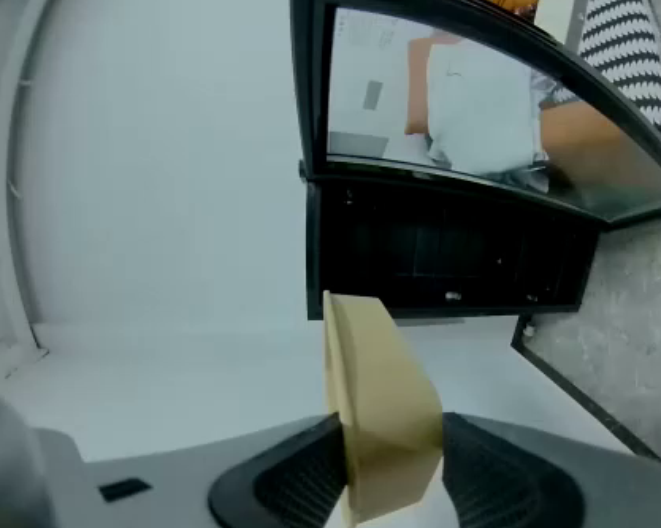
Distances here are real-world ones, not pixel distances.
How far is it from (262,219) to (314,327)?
0.49 meters

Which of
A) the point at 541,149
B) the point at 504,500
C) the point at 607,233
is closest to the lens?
the point at 504,500

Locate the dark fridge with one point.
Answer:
(441, 254)

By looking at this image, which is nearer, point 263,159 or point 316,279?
point 316,279

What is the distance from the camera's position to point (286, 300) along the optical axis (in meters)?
0.99

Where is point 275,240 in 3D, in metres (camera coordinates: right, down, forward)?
(-0.208, -0.090, 0.927)

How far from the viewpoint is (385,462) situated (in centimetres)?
8.6

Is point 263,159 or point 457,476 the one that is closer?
point 457,476

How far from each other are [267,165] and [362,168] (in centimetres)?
48.7

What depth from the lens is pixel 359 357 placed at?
115mm

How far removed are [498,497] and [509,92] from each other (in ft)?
2.39

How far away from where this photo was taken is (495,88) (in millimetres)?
447

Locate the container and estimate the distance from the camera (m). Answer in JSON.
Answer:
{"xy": [379, 408], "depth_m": 0.095}

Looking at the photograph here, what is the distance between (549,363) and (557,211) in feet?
2.41

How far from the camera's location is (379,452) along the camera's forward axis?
86mm

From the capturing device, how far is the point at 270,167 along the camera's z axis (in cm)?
86.1

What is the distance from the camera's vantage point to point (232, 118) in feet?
2.68

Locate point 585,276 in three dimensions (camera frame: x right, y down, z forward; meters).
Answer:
(0.971, 0.012, 0.600)

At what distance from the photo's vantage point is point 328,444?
0.09 metres
